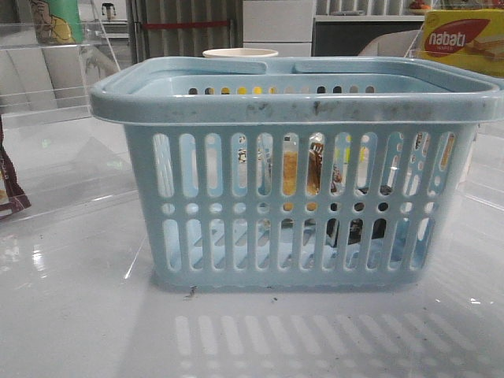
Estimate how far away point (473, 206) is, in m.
0.502
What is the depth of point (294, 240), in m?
0.324
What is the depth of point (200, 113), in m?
0.255
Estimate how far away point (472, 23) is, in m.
0.578
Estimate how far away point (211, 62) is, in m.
0.454
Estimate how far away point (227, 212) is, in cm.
31.2
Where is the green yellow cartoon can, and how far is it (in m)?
(54, 22), 0.571 m
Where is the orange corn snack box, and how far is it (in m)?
(446, 156), 0.294 m
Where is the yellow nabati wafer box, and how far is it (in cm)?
(471, 38), 58.6 cm
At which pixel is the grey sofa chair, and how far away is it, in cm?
(398, 43), 162.5 cm
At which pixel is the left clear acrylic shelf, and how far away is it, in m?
(64, 159), 0.674 m
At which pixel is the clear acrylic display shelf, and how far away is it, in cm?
(476, 50), 58.4 cm
